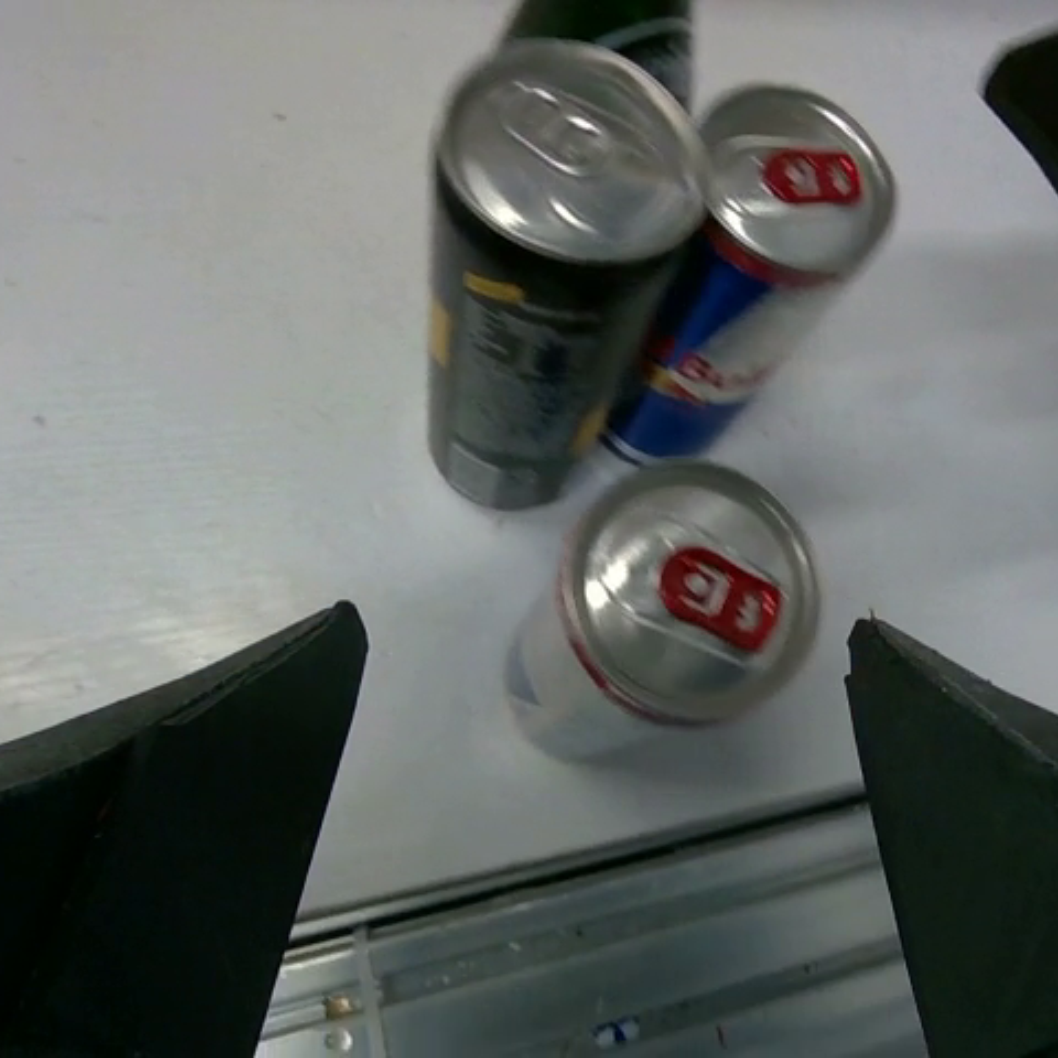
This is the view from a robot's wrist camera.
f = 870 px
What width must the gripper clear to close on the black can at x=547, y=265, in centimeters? 5.2
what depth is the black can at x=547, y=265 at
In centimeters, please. 17.0
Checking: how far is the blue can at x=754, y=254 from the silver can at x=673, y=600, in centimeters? 8.6
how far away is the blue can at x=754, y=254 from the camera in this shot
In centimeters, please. 19.6
